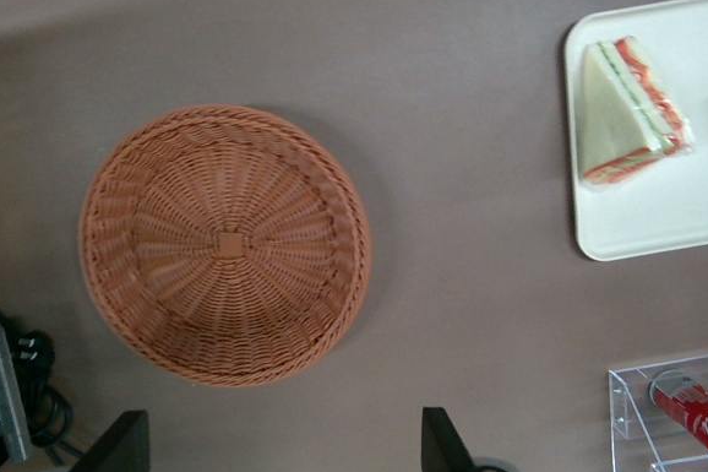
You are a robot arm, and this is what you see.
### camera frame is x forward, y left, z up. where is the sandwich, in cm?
(43.9, -25.9, 9.2)

